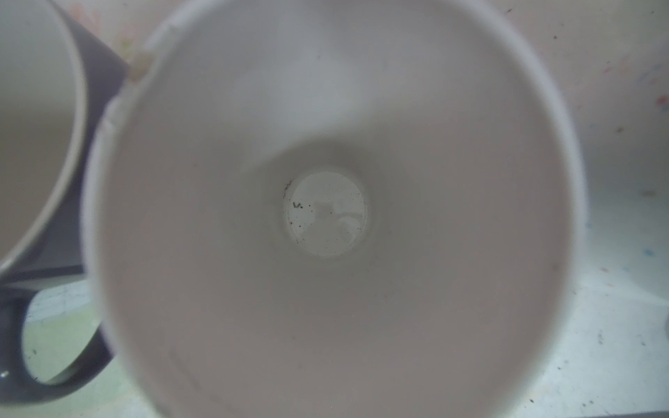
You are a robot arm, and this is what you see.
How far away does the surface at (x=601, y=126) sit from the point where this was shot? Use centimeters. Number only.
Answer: 15.9
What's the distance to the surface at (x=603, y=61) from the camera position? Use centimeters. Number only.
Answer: 16.3
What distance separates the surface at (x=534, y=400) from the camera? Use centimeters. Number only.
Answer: 14.2
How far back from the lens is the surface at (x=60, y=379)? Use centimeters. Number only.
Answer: 8.0
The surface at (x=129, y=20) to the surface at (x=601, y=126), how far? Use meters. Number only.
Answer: 0.327
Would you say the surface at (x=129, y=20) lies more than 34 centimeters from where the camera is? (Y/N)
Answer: N
